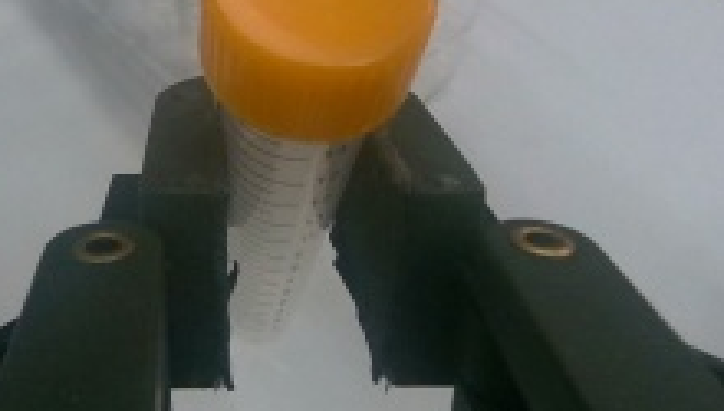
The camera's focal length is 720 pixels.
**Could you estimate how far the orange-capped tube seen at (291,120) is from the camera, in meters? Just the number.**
0.059

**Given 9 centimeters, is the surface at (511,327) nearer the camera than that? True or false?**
True

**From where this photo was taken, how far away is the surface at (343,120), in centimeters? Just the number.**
6.0

